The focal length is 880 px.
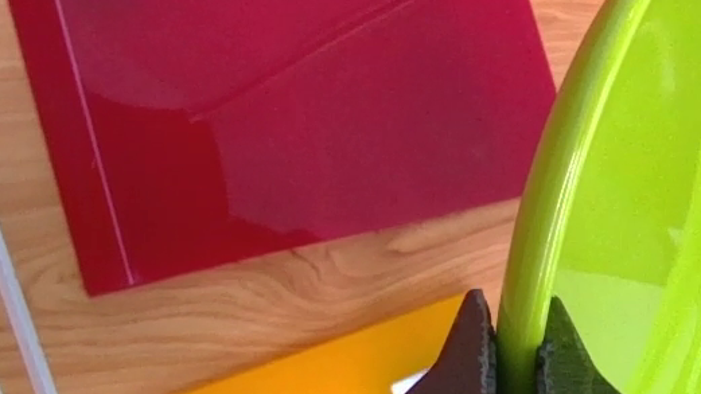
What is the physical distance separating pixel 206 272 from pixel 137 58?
8.3 centimetres

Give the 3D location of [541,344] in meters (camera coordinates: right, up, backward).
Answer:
(0.026, -0.020, -0.114)

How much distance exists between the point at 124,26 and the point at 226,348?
12.5 centimetres

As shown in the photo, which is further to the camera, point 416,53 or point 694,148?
point 416,53

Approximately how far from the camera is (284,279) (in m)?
0.356

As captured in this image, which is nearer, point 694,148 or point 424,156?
point 694,148

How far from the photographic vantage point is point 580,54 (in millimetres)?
123

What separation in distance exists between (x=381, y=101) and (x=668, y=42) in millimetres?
227

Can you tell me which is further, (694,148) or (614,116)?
(694,148)

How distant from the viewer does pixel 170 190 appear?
34.1 centimetres

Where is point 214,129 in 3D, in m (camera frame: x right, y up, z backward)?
(-0.050, 0.026, -0.353)

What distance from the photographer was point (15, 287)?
312mm

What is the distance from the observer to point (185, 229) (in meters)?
0.341

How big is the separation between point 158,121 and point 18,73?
0.157ft

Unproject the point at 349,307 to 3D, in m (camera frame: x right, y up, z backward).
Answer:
(0.001, -0.045, -0.365)

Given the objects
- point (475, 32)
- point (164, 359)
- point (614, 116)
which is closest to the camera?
point (614, 116)

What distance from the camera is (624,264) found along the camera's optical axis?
18.5 cm

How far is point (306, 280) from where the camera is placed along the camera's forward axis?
0.359 m

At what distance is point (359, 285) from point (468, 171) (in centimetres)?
8.0

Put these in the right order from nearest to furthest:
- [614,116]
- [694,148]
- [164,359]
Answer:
[614,116]
[694,148]
[164,359]

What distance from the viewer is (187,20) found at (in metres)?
0.357

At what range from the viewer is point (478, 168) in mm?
412

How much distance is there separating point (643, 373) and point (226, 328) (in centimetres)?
18.3
